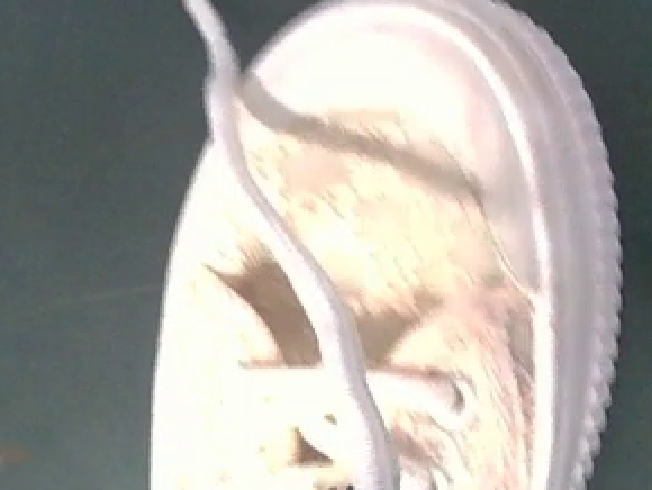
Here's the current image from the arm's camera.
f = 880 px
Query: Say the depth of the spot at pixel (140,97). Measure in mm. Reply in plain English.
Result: Approximately 258 millimetres.
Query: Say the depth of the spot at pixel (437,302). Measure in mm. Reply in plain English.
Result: Approximately 167 millimetres.
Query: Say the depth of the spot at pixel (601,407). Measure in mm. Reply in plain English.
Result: Approximately 186 millimetres.
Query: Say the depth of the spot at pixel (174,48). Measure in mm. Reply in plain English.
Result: Approximately 255 millimetres.
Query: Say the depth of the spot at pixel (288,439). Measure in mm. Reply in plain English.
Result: Approximately 166 millimetres.
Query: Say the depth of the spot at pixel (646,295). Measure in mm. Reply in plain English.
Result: Approximately 192 millimetres.
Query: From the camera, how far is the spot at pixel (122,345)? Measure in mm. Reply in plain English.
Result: Roughly 251 millimetres from the viewpoint.
